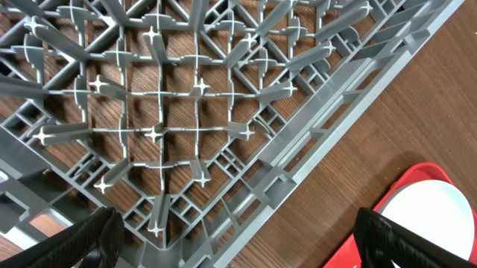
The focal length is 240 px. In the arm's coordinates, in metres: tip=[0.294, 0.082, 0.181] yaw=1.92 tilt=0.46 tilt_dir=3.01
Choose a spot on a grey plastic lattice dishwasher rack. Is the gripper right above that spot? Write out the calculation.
Grey plastic lattice dishwasher rack: at (408, 19)
Where the gripper would land: (206, 166)
Error right in the image ≈ 0.234 m
Error up in the image ≈ 0.158 m
Image right, in the arm's axes = (cos(yaw), sin(yaw)) = (cos(1.92), sin(1.92)) = (-0.342, 0.940)
Image up, in the arm's axes = (-sin(yaw), cos(yaw)) = (-0.940, -0.342)
Move = error right × image right + error up × image up = 0.234 × (-0.342, 0.940) + 0.158 × (-0.940, -0.342) = (-0.229, 0.166) m
New position = tip + move = (0.294, 0.082) + (-0.229, 0.166) = (0.065, 0.248) m
Distance to move = √((-0.229)² + 0.166²) = 0.283 m
Lined up (within 0.02 m)? 0.283 ≥ 0.02, so no
